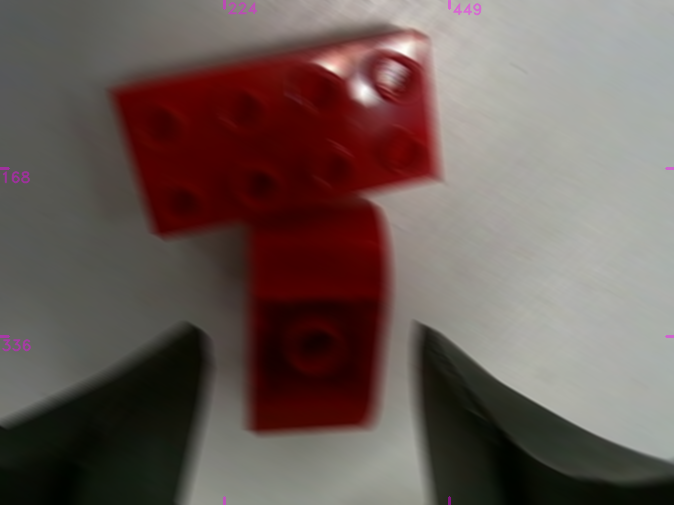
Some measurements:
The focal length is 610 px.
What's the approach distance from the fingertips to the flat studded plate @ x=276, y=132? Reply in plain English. It's 0.019 meters.
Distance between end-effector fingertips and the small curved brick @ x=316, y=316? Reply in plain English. The small curved brick @ x=316, y=316 is 0.010 meters away.
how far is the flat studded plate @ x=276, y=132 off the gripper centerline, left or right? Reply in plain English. It comes to 0.006 meters left.
